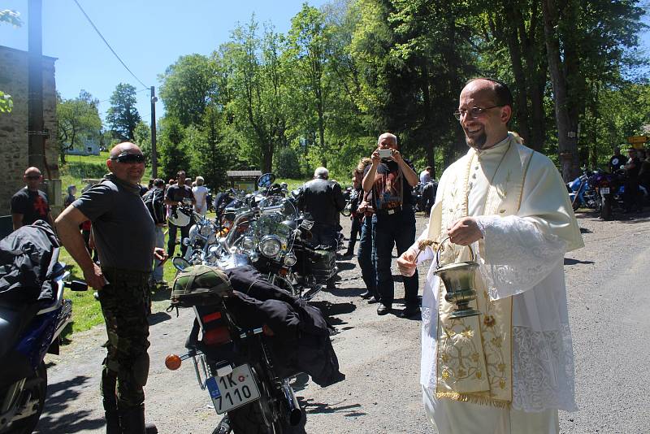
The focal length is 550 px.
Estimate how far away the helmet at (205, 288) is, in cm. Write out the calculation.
Opposite edges: (170, 294), (232, 287)
Physical size ≈ 35.0 cm
Size in pixels = √((232 - 170)² + (294 - 287)²) = 62 px
Distance = focal length × physical size / size in pixels = 550 × 35.0 / 62 = 310.5 cm
